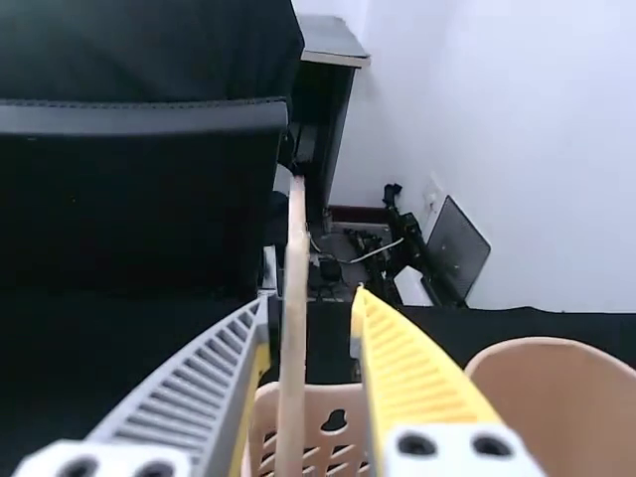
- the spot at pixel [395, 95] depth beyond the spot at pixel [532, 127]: 536 millimetres
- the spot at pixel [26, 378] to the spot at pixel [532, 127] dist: 1090 millimetres
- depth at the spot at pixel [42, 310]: 389 millimetres
